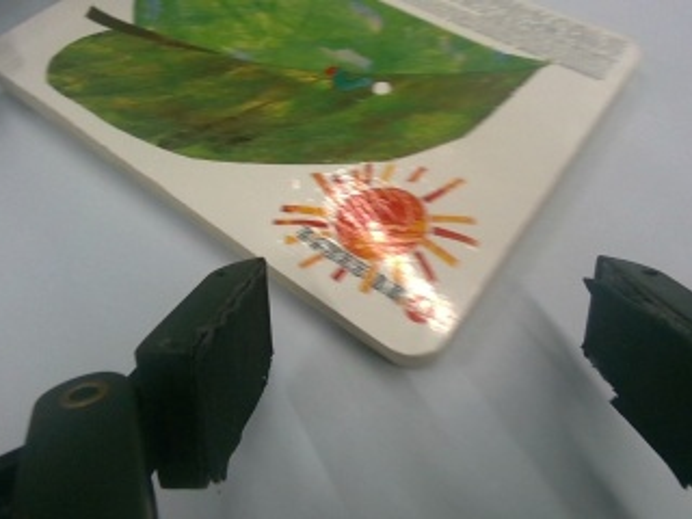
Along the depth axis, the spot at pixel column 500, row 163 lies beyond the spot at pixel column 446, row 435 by two centimetres.
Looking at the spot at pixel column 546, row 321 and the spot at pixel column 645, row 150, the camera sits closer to the spot at pixel column 546, row 321.
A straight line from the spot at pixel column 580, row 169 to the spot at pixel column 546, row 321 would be five centimetres long.
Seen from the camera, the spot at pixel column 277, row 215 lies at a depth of twelve centimetres.
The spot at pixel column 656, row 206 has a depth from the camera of twelve centimetres.
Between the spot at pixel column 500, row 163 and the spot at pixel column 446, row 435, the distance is seven centimetres.
